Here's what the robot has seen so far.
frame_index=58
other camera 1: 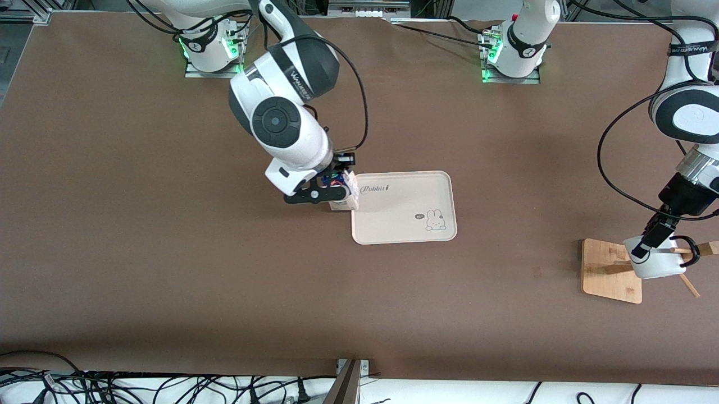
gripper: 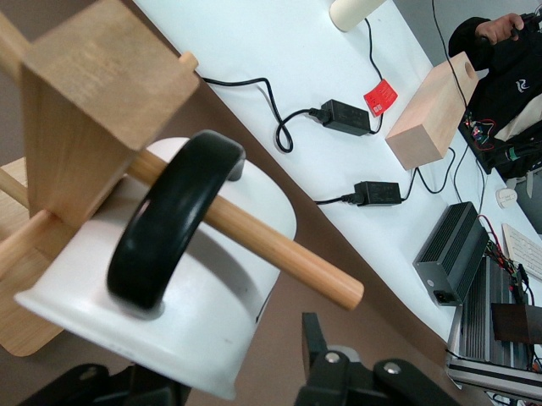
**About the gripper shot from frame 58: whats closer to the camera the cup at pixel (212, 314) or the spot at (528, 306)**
cup at pixel (212, 314)

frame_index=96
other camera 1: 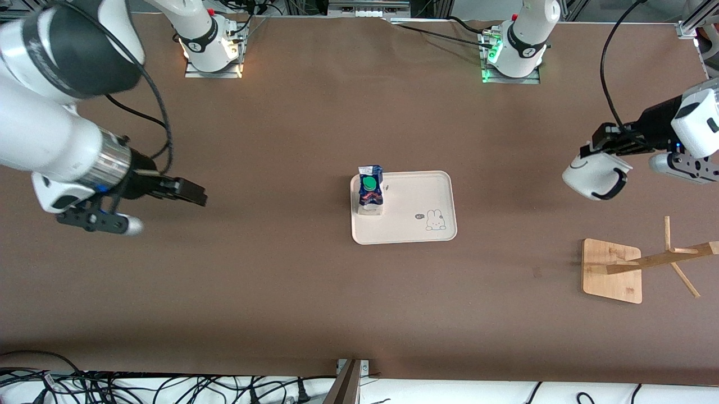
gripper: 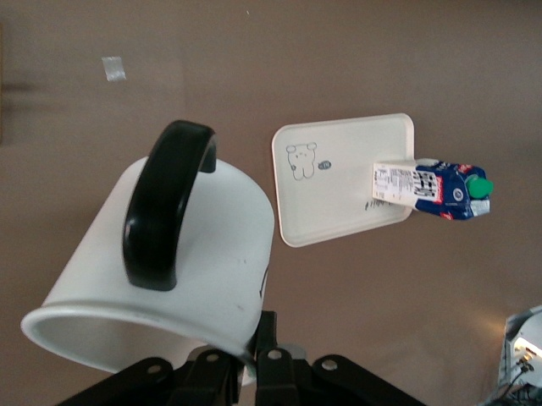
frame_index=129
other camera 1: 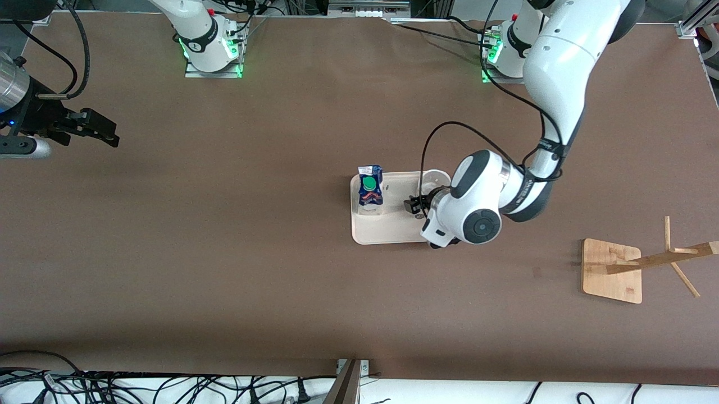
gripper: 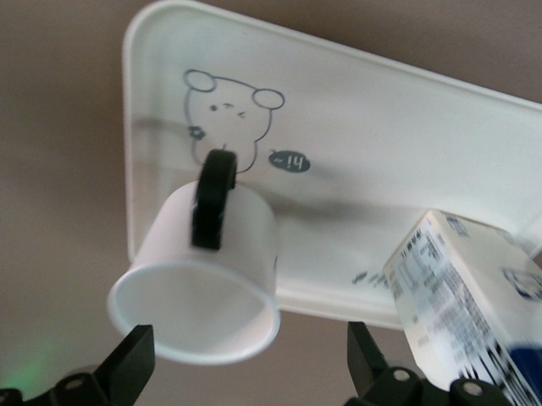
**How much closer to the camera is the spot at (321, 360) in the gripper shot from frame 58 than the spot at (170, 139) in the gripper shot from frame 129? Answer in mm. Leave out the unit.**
97

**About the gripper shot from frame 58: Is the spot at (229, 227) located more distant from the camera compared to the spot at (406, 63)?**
No.

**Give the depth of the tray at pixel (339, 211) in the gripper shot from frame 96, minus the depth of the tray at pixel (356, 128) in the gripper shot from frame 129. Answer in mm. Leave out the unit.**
431

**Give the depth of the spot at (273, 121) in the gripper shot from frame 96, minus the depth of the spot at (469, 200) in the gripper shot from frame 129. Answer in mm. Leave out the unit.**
321

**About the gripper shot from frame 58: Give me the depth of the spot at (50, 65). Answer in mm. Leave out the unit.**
61

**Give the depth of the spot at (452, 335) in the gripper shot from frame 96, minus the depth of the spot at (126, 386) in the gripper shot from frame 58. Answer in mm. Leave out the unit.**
739

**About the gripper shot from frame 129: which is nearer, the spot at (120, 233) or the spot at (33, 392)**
spot at (120, 233)

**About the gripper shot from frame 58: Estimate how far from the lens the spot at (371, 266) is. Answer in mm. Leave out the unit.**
621

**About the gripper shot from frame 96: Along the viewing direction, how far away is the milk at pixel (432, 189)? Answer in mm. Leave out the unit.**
531

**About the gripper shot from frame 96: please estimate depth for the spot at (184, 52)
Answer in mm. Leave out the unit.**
480

